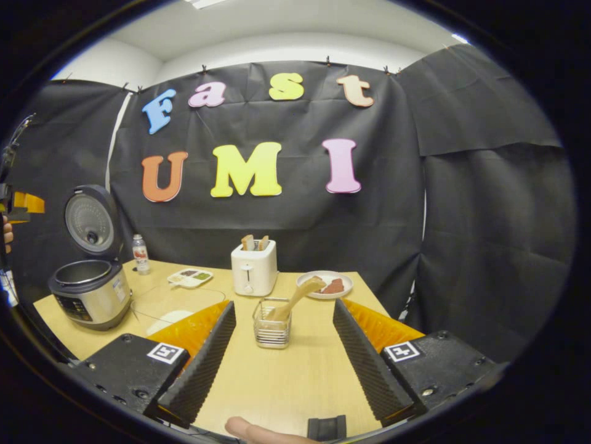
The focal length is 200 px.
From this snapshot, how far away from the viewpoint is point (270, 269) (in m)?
0.62

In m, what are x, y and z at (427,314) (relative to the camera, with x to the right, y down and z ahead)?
(0.746, 0.566, 0.786)

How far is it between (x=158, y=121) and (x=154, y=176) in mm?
413

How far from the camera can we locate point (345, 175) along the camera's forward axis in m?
0.86

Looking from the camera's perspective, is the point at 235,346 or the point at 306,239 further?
the point at 306,239

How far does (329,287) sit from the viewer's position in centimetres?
63.8

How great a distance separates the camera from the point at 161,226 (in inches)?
33.95

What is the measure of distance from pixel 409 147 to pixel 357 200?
1.555ft

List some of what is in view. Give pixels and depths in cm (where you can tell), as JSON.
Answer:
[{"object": "toaster", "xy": [253, 267], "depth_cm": 56.9}, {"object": "rice cooker", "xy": [90, 294]}, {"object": "wooden spoon", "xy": [293, 299], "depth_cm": 34.7}, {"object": "wire chopstick holder", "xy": [272, 324]}]

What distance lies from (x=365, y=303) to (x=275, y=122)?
0.98 m

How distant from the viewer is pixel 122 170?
790 millimetres

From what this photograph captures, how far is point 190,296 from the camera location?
21.03 inches

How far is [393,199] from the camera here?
2.864ft

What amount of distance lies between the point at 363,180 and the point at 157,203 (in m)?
1.05

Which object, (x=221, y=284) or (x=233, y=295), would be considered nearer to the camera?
(x=233, y=295)

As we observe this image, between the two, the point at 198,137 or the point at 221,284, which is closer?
the point at 221,284

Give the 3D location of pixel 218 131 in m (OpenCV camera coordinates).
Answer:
(-0.391, -0.547, 0.876)

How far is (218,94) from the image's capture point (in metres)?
0.84
